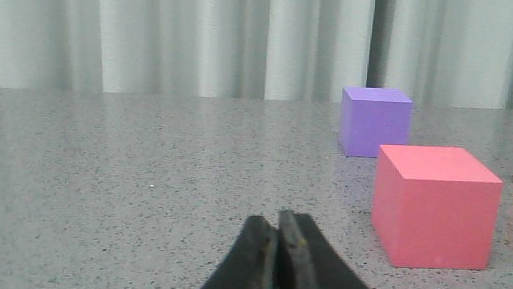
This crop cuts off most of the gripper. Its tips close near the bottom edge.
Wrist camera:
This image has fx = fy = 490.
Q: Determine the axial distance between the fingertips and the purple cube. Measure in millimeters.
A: ~358 millimeters
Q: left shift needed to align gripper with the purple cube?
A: No
